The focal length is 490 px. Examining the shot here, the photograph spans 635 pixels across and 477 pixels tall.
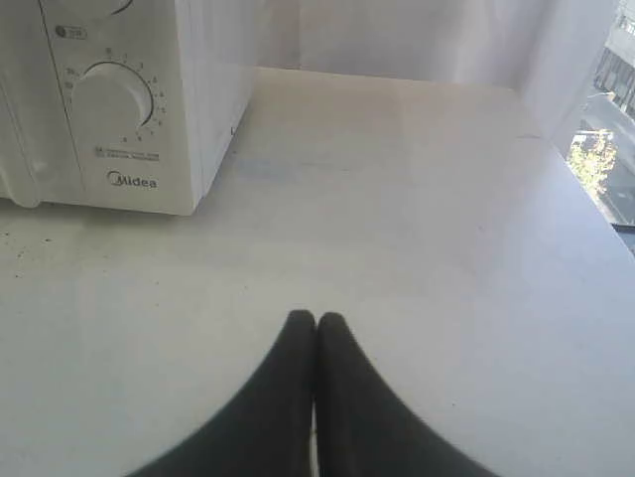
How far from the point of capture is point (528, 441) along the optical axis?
0.863 feet

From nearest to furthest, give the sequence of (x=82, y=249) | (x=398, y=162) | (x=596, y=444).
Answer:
(x=596, y=444), (x=82, y=249), (x=398, y=162)

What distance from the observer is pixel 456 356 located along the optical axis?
0.305m

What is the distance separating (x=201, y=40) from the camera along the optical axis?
0.350m

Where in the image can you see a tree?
[594,160]

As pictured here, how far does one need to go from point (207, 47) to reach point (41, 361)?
239mm

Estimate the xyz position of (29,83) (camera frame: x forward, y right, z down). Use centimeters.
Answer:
(30.9, -18.0, -8.4)

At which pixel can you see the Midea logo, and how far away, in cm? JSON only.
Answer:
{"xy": [132, 179], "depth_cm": 35.7}

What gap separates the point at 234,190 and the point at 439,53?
1.444 feet

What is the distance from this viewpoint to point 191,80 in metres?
0.335

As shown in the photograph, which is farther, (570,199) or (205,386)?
(570,199)

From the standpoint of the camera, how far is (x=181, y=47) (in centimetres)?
30.4

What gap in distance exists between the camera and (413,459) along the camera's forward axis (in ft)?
0.205

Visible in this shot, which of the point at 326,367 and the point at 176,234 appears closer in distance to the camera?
the point at 326,367

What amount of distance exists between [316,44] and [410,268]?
0.469 m

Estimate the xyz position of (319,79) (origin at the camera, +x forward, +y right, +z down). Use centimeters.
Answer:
(67.9, 0.5, -19.2)

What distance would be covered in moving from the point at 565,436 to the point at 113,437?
0.778 feet

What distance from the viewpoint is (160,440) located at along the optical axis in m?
0.250

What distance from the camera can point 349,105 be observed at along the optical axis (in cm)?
61.3
